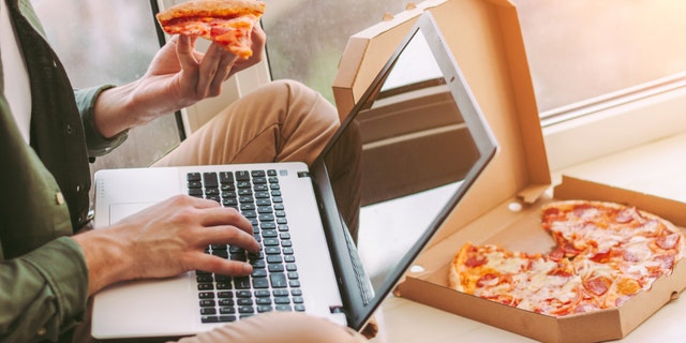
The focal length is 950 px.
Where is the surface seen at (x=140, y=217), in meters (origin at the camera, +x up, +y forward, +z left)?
(-0.06, 1.32, 0.28)

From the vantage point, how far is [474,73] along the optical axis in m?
2.01

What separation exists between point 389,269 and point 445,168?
155 millimetres

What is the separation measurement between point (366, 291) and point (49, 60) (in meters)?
0.61

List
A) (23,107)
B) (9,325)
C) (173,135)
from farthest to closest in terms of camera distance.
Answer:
(173,135)
(23,107)
(9,325)

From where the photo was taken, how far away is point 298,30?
2.16 metres

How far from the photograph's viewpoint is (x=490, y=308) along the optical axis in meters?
1.70

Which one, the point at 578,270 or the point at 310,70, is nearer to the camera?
the point at 578,270

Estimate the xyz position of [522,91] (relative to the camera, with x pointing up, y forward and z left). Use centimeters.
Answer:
(18, 209, -39)

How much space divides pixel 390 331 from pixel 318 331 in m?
0.73

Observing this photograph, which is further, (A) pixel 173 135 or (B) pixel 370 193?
(A) pixel 173 135

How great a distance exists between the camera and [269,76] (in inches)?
83.1

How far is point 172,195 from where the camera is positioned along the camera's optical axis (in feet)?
4.89

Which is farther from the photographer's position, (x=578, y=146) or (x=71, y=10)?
(x=578, y=146)

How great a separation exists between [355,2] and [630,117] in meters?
0.75

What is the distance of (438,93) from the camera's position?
1399 mm

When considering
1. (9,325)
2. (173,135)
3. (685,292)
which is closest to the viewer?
(9,325)

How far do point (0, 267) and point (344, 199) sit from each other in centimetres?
52

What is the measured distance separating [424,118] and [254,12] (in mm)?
377

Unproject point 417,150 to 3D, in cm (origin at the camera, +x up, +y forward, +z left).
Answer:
(3, 139, -11)

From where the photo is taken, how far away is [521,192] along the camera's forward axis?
2.13m

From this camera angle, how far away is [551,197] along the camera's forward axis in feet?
7.04

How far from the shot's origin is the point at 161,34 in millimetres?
1997
